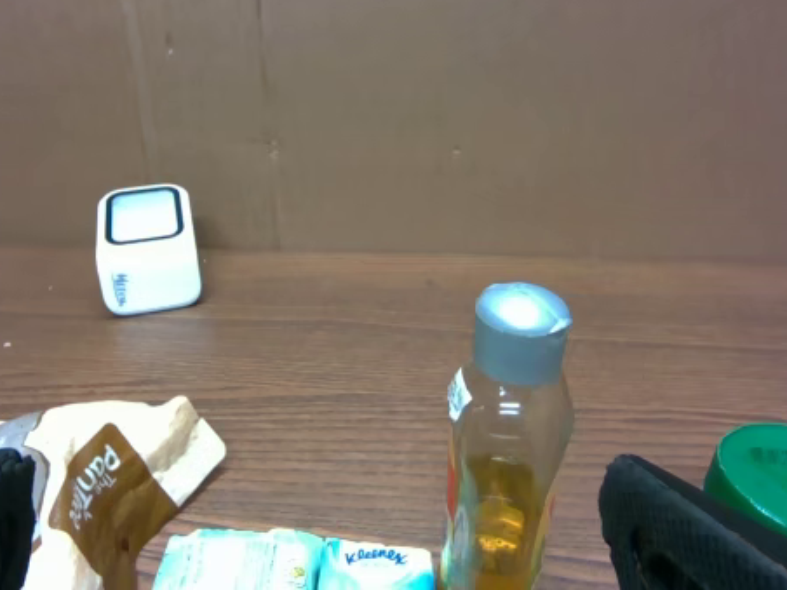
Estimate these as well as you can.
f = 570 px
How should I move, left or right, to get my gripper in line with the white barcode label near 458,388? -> Right!
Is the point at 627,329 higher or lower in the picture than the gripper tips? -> In the picture, the point at 627,329 appears higher than the gripper tips.
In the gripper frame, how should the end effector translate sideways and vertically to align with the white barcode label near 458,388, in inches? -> You'd move 1.8 in right and 2.1 in down.
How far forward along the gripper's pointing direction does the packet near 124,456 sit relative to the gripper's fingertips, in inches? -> Around 6.3 in to go.
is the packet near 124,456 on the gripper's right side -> no
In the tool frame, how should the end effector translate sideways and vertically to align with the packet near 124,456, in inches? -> You'd move 4.4 in left and 5.6 in down.
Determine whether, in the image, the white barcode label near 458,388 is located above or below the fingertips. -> In the image, the white barcode label near 458,388 is above the fingertips.
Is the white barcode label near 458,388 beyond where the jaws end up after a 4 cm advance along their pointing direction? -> yes
